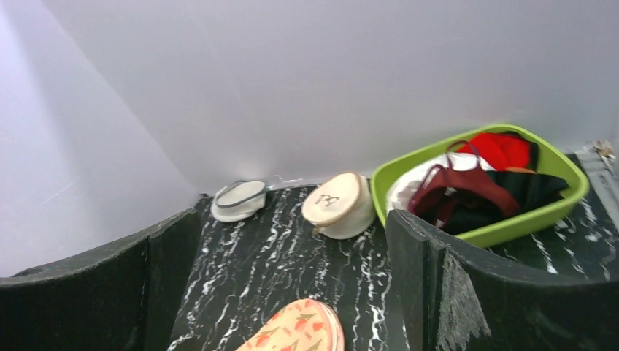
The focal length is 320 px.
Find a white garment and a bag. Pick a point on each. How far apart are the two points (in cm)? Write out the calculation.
White garment: at (403, 189), depth: about 68.2 cm
Bag: at (338, 206), depth: about 68.3 cm
Gap in the image plane: about 14.5 cm
Depth gap = 68.3 - 68.2 = 0.1 cm
Total distance = sqrt(gap in the image plane^2 + depth gap^2) = sqrt(14.5^2 + 0.1^2) = 14.5 cm
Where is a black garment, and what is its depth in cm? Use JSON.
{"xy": [533, 189], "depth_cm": 56.1}
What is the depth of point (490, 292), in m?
0.07
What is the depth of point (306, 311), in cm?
59.9
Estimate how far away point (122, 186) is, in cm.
93.4
